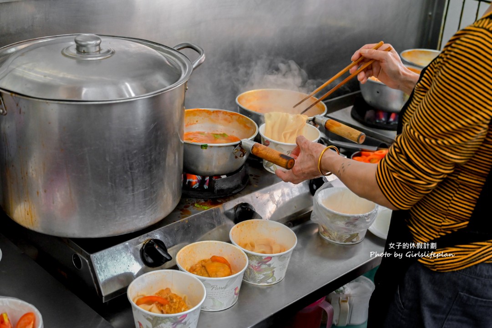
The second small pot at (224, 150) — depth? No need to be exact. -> 1.7 meters
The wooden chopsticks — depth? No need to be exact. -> 1.8 meters
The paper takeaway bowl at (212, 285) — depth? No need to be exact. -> 1.5 meters
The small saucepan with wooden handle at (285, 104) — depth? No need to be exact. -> 2.1 meters
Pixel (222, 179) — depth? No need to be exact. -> 1.7 meters
